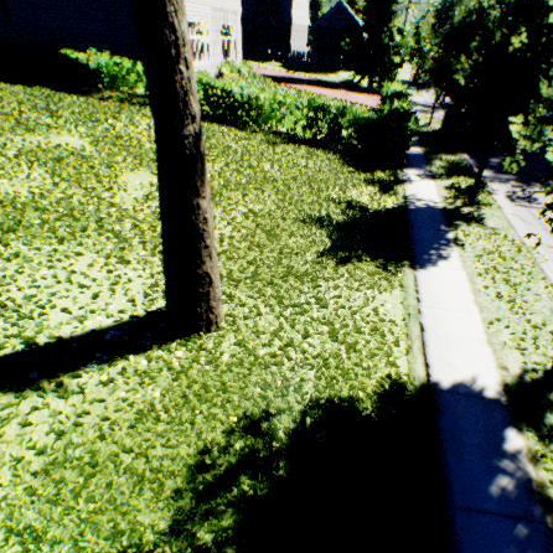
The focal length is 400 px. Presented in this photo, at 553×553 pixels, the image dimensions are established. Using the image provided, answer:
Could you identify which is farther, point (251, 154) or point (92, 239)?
point (251, 154)

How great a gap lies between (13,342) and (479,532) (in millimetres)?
6029

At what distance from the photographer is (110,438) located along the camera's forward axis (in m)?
4.45

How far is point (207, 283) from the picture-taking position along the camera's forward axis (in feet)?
19.1

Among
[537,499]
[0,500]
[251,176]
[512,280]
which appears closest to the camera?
[0,500]

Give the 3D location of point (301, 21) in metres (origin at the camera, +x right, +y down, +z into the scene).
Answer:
(3.24, -29.39, 47.95)

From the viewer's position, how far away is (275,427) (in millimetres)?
4771

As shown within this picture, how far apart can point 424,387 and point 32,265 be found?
649cm

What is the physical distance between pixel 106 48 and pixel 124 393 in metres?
21.9

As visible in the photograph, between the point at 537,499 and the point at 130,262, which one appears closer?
the point at 537,499

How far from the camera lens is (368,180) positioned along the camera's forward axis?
14079 mm

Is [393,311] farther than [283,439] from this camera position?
Yes

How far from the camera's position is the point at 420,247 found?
383 inches

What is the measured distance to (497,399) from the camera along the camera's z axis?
541 cm

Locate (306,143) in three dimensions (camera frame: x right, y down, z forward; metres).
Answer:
(1.35, -5.48, 16.79)

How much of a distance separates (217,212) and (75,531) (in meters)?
7.35

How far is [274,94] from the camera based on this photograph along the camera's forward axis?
16.9m

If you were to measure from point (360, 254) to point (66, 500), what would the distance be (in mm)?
7154

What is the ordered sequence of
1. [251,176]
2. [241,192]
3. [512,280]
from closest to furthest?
[512,280] → [241,192] → [251,176]

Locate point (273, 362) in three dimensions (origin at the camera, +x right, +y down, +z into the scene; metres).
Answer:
(-0.02, 1.26, 5.73)

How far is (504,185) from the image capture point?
15.1 meters

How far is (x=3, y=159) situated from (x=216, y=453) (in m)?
9.63

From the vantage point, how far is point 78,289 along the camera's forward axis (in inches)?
260
